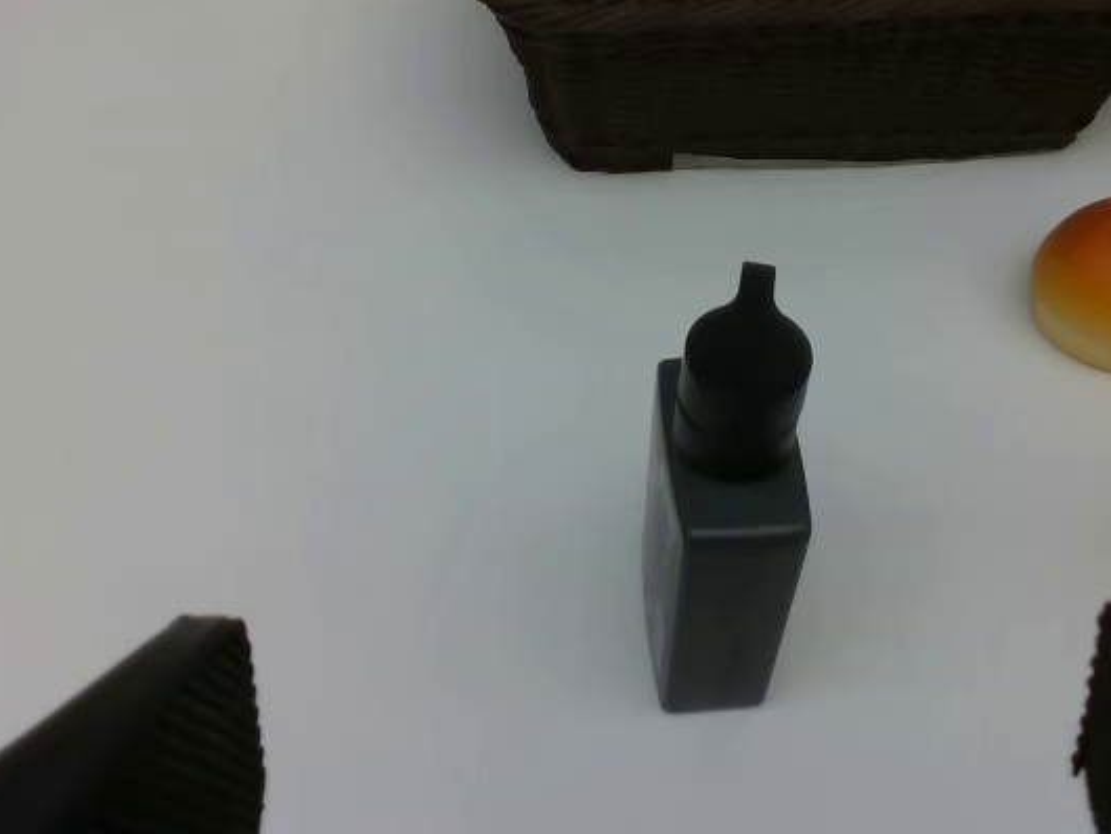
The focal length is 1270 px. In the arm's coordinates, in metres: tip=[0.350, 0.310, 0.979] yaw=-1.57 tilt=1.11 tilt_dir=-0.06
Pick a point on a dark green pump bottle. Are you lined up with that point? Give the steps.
Dark green pump bottle: at (732, 539)
Going straight down, the gripper lands: below the picture
Offset right in the picture ≈ 0.036 m
Offset up in the picture ≈ 0.098 m
Picture right, in the arm's axes = (cos(yaw), sin(yaw)) = (cos(-1.57), sin(-1.57)) = (0.001, -1.000)
Picture up, in the arm's axes = (-sin(yaw), cos(yaw)) = (1.000, 0.001)
Move = offset right · picture right + offset up · picture up = 0.036 · (0.001, -1.000) + 0.098 · (1.000, 0.001) = (0.098, -0.036) m
New position = tip + move = (0.350, 0.310) + (0.098, -0.036) = (0.448, 0.274) m
Length of the move = √(0.098² + (-0.036)²) = 0.104 m
Lined up (within 0.02 m)? 0.104 ≥ 0.02, so no
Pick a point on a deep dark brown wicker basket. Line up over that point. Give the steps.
Deep dark brown wicker basket: at (835, 82)
Going straight down, the gripper lands: below the picture
Offset right in the picture ≈ 0.099 m
Offset up in the picture ≈ 0.339 m
Picture right, in the arm's axes = (cos(yaw), sin(yaw)) = (cos(-1.57), sin(-1.57)) = (0.001, -1.000)
Picture up, in the arm's axes = (-sin(yaw), cos(yaw)) = (1.000, 0.001)
Move = offset right · picture right + offset up · picture up = 0.099 · (0.001, -1.000) + 0.339 · (1.000, 0.001) = (0.339, -0.099) m
New position = tip + move = (0.350, 0.310) + (0.339, -0.099) = (0.689, 0.211) m
Length of the move = √(0.339² + (-0.099)²) = 0.353 m
Lined up before the move (within 0.02 m)? 0.353 ≥ 0.02, so no
